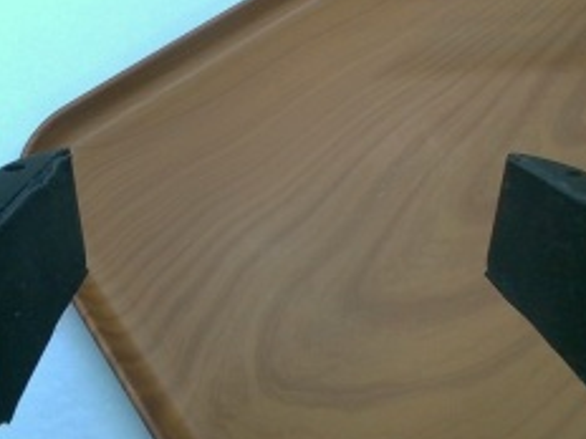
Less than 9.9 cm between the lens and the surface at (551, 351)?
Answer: No
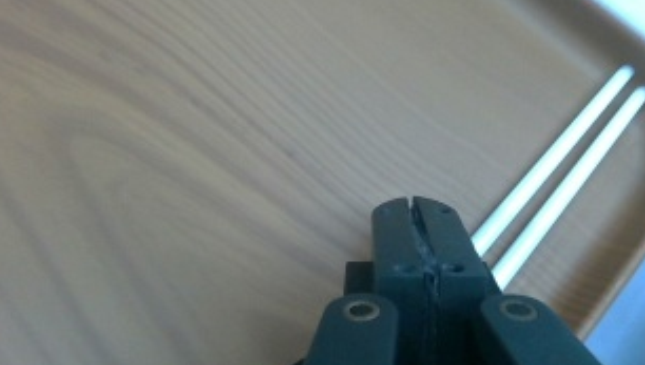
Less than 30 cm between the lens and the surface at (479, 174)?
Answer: Yes
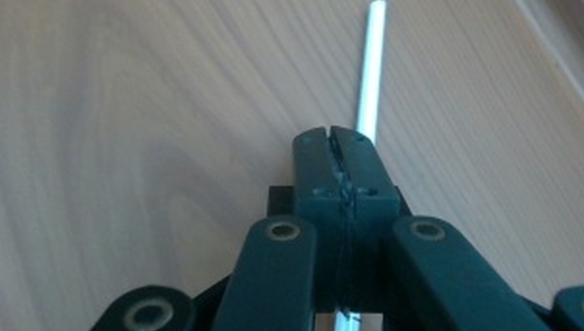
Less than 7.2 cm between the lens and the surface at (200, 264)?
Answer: No
